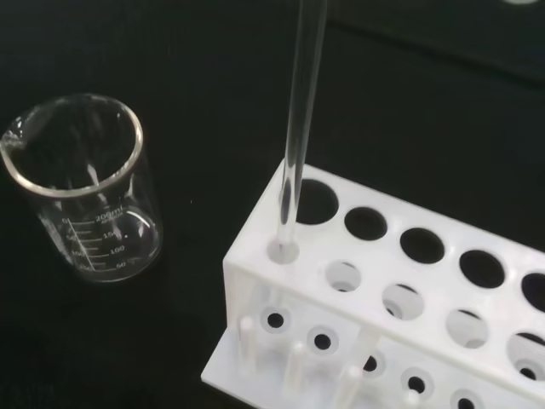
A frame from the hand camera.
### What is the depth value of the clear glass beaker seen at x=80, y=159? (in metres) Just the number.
0.309

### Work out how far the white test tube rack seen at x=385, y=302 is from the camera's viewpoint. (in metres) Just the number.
0.246

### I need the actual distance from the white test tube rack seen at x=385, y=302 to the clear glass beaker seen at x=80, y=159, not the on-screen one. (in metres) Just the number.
0.193

